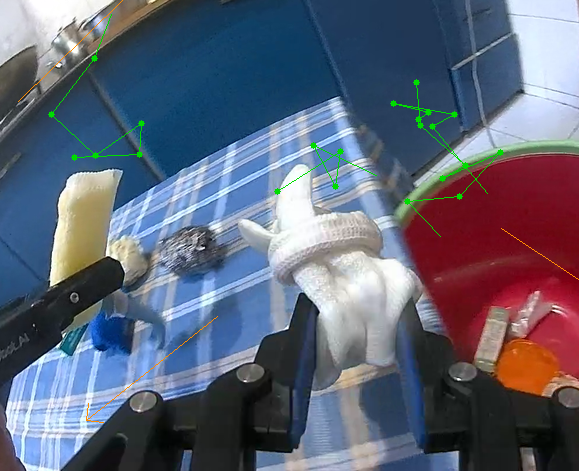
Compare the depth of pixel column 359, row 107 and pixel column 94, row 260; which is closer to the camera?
Pixel column 94, row 260
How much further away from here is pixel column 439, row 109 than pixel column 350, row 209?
70.3 cm
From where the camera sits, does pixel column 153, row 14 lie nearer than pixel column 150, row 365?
Nope
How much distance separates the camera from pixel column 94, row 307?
18.0 cm
